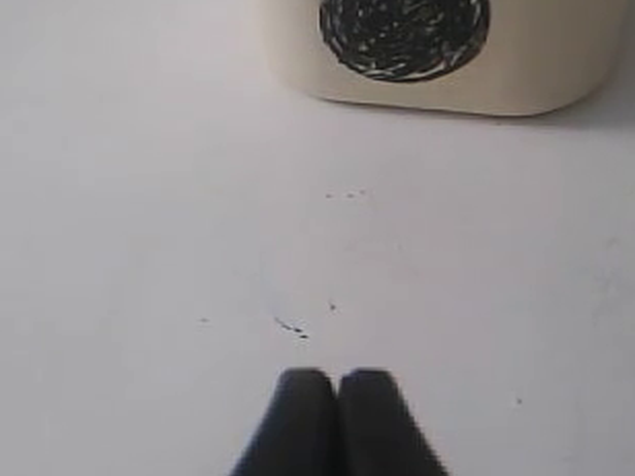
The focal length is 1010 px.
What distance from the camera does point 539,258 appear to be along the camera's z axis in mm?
357

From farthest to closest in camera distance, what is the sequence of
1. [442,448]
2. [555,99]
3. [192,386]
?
[555,99] → [192,386] → [442,448]

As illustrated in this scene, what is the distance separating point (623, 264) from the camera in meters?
0.352

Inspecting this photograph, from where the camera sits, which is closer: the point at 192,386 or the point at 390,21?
the point at 192,386

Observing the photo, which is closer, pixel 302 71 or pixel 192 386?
pixel 192 386

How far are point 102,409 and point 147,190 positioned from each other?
0.106m

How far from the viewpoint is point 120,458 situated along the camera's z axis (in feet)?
0.993

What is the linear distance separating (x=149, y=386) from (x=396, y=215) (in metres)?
0.113

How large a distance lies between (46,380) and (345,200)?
128 millimetres

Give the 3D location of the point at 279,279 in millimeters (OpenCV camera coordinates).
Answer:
(-13, 14, 355)

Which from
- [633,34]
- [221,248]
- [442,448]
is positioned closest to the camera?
[442,448]

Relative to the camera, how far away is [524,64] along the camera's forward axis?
39.4 centimetres

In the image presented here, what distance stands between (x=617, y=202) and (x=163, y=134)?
185mm

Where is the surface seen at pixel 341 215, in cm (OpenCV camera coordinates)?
(0.9, -0.9, 37.9)

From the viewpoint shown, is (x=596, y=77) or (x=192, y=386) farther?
(x=596, y=77)

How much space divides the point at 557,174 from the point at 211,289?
5.58 inches

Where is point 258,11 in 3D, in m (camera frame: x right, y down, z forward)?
(-0.025, -0.095, 0.418)

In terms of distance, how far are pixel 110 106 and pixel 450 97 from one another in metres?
0.148

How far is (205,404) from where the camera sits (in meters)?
0.315

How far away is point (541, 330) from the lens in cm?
33.1

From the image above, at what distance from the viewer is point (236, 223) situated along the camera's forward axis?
37.9 cm

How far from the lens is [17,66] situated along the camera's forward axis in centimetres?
47.1

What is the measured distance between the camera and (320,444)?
97 mm
